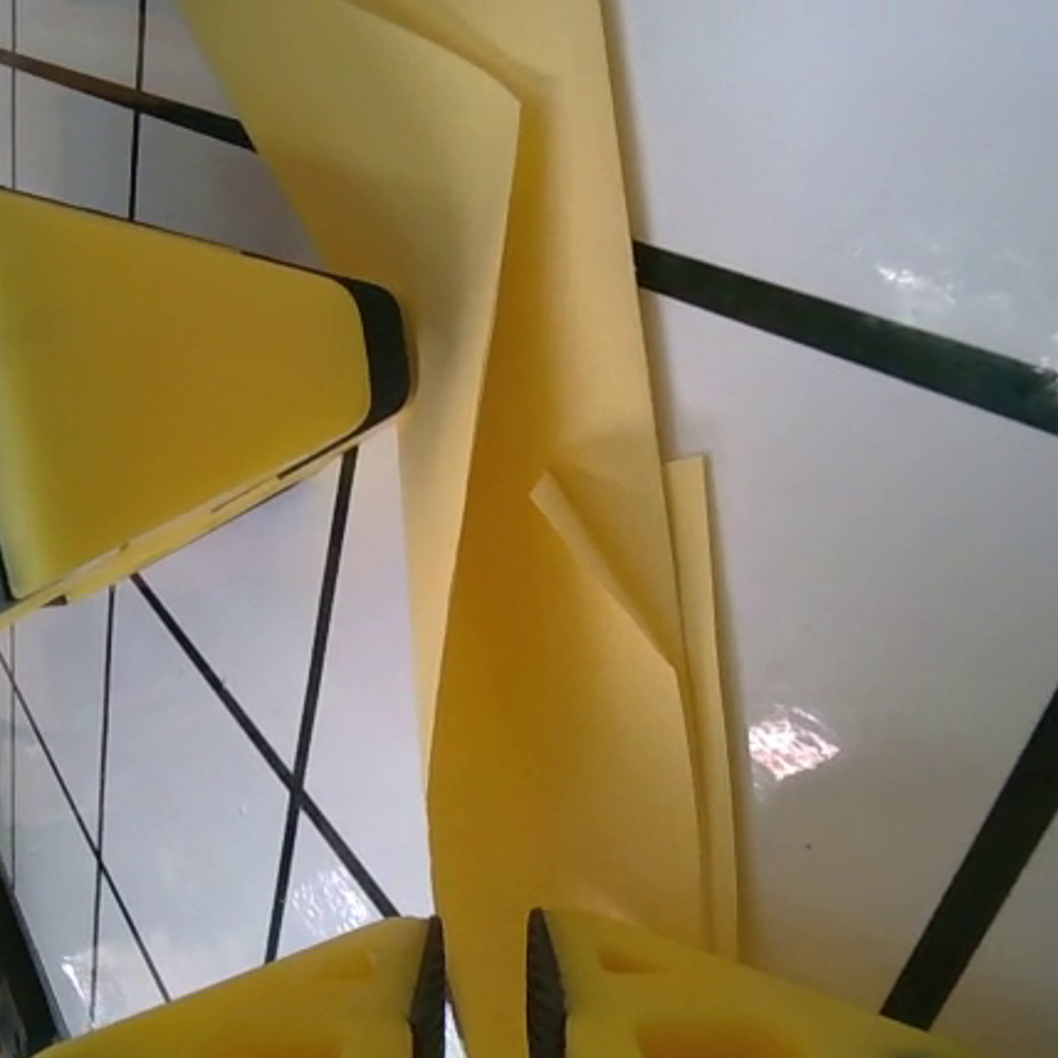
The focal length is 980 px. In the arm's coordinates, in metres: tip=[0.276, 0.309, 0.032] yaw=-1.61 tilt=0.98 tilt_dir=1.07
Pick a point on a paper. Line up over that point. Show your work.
Paper: at (394, 112)
Where the gripper would land: (615, 918)
Gap right in the picture: about -0.030 m
Gap up in the picture: about 0.091 m
Picture right, in the arm's axes = (cos(yaw), sin(yaw)) = (cos(-1.61), sin(-1.61)) = (-0.039, -0.999)
Picture up, in the arm's axes = (-sin(yaw), cos(yaw)) = (0.999, -0.039)
Move = gap right * picture right + gap up * picture up = -0.030 * (-0.039, -0.999) + 0.091 * (0.999, -0.039) = (0.092, 0.026) m
New position = tip + move = (0.276, 0.309) + (0.092, 0.026) = (0.368, 0.335) m
Distance to move = sqrt(0.092^2 + 0.026^2) = 0.096 m
Lined up already (within 0.02 m)? 0.096 >= 0.02, so no
